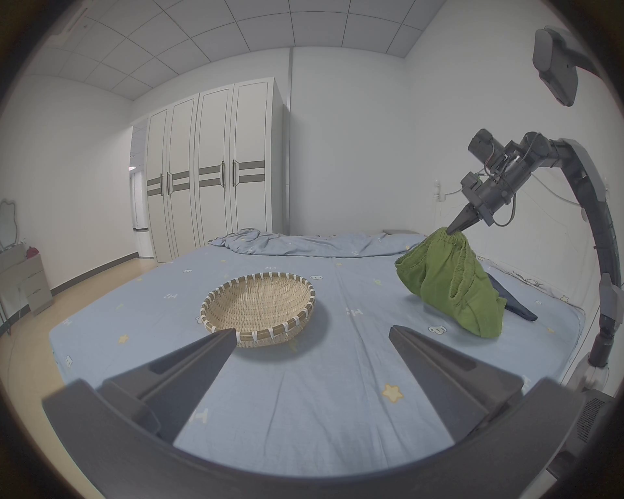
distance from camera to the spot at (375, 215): 1.90 metres
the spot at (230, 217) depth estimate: 1.43 metres
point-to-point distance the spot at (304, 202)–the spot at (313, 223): 0.27 metres
